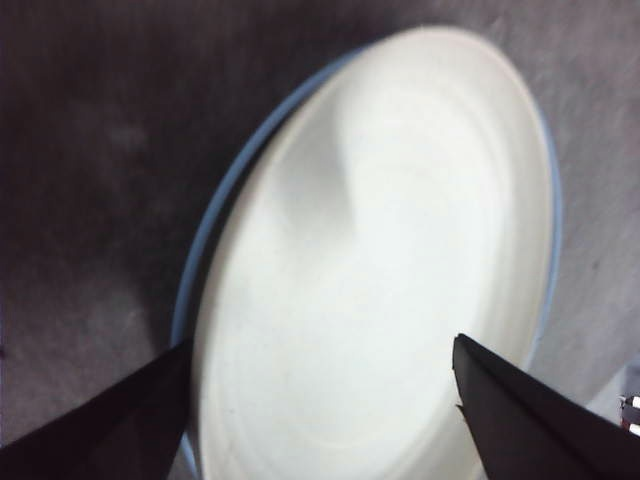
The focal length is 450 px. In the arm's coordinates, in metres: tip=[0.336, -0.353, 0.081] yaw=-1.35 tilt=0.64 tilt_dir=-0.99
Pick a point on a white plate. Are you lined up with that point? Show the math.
White plate: at (381, 269)
Spot straight below the gripper: (269, 316)
Offset right in the image ~ 0.056 m
Offset up in the image ~ 0.008 m
Image right, in the arm's axes = (cos(yaw), sin(yaw)) = (cos(-1.35), sin(-1.35)) = (0.219, -0.976)
Image up, in the arm's axes = (-sin(yaw), cos(yaw)) = (0.976, 0.219)
Move = offset right * image right + offset up * image up = 0.056 * (0.219, -0.976) + 0.008 * (0.976, 0.219) = (0.020, -0.053) m
Target = tip + move = (0.336, -0.353) + (0.020, -0.053) = (0.356, -0.406) m
Length of the move = sqrt(0.020**2 + (-0.053)**2) = 0.057 m
Lined up (within 0.02 m)? 0.057 >= 0.02, so no
